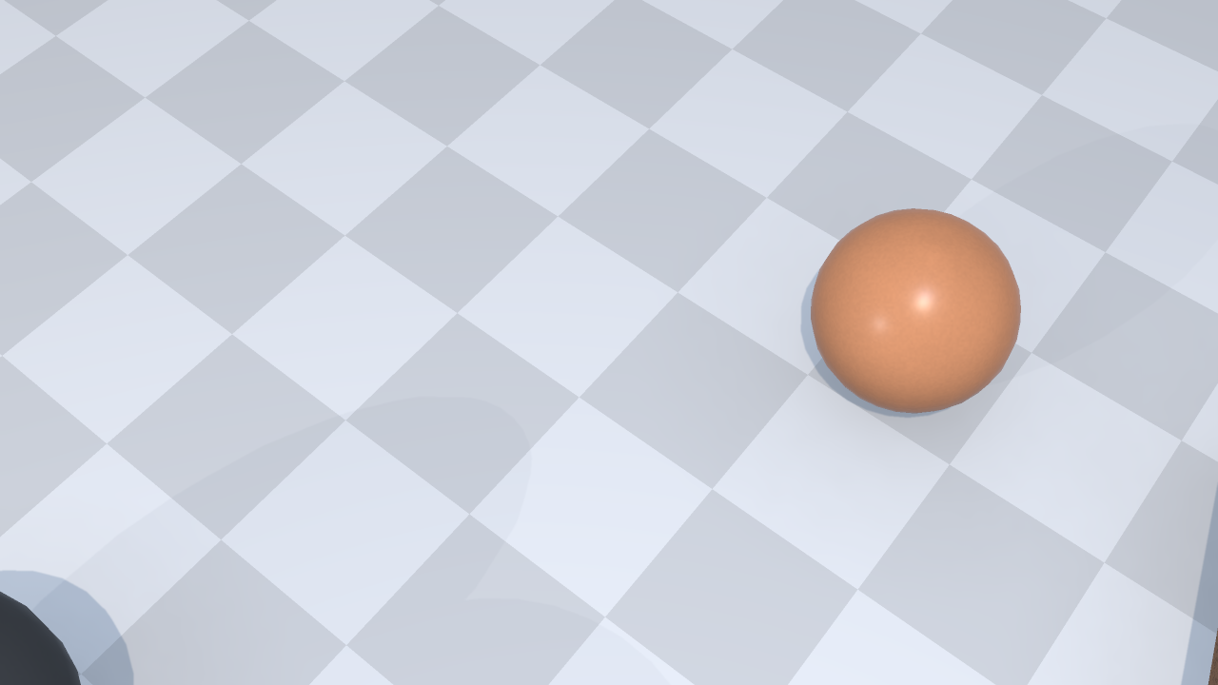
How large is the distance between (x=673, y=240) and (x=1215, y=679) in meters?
0.15

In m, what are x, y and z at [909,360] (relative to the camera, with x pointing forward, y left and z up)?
(0.255, -0.059, -0.003)

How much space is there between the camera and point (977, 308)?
0.25 meters

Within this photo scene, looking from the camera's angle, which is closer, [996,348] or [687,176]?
[996,348]

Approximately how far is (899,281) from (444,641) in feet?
0.37

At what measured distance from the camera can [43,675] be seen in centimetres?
21.2

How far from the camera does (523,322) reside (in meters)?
0.30

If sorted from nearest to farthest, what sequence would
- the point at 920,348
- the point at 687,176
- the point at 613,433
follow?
1. the point at 920,348
2. the point at 613,433
3. the point at 687,176

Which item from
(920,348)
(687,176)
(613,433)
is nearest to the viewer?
(920,348)

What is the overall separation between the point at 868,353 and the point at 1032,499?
5.1 cm

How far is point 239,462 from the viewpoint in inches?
10.93

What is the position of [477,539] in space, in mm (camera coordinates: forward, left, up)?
(268, 27, -41)

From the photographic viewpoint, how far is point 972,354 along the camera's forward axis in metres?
0.26

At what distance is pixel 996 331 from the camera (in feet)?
0.84

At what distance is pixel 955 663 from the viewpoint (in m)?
0.25

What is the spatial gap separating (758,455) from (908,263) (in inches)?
2.11

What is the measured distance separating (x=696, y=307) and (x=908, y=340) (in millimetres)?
60

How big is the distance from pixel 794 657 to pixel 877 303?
0.234ft

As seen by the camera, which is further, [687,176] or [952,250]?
[687,176]

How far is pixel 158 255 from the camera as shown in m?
0.31

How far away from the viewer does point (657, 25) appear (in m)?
0.35

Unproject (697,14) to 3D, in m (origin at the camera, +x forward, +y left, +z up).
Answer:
(0.352, -0.024, 0.089)
